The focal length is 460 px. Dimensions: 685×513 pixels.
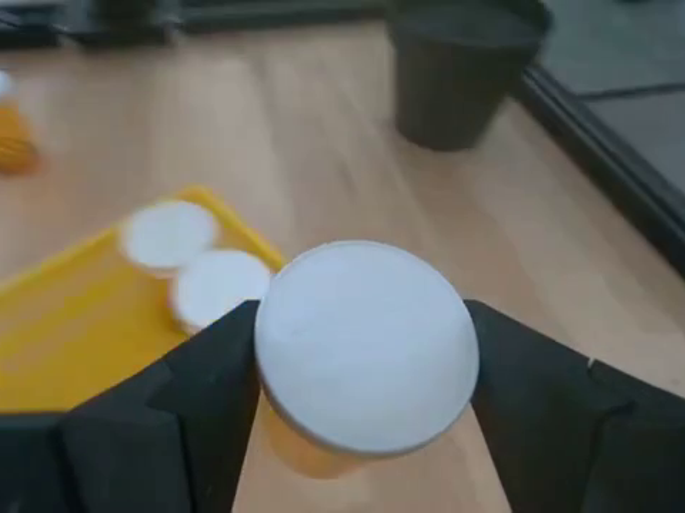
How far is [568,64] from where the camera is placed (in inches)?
90.29

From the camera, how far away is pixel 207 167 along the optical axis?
364mm

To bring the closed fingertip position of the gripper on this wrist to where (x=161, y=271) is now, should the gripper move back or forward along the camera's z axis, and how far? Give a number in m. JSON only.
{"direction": "forward", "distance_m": 0.105}

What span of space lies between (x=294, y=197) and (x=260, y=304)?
25.2cm

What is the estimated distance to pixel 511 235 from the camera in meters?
0.340

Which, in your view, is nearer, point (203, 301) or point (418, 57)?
point (203, 301)

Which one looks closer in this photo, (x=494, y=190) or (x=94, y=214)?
(x=94, y=214)

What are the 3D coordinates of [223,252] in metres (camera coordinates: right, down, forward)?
(-0.058, -0.002, 0.222)

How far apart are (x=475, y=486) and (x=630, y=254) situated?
20.8 centimetres

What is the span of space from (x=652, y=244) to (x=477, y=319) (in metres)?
0.310

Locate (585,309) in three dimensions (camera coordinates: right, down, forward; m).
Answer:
(0.154, 0.034, 0.304)

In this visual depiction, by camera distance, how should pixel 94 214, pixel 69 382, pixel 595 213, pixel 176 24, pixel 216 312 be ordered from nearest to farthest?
1. pixel 216 312
2. pixel 69 382
3. pixel 94 214
4. pixel 595 213
5. pixel 176 24

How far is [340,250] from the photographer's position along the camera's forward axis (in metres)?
0.108

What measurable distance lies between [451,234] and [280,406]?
267mm

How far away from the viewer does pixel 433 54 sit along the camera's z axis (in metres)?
0.322

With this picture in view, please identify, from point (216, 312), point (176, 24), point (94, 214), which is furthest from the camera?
point (176, 24)

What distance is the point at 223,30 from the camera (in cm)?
51.1

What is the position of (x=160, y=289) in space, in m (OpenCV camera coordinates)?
(-0.110, 0.020, 0.272)

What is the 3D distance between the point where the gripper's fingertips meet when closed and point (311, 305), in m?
0.016

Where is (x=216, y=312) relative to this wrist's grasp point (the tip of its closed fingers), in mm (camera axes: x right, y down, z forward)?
(-59, 6, 91)

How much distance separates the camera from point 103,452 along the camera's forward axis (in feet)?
0.137

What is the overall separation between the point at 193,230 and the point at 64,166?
0.658 ft

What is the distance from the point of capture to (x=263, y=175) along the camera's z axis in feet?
1.190

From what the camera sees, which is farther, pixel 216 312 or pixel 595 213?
pixel 595 213

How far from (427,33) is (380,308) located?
0.276 m

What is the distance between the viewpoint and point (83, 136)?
0.379m

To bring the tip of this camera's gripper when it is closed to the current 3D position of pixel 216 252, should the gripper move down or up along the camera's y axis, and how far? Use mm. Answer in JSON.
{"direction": "up", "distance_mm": 20}
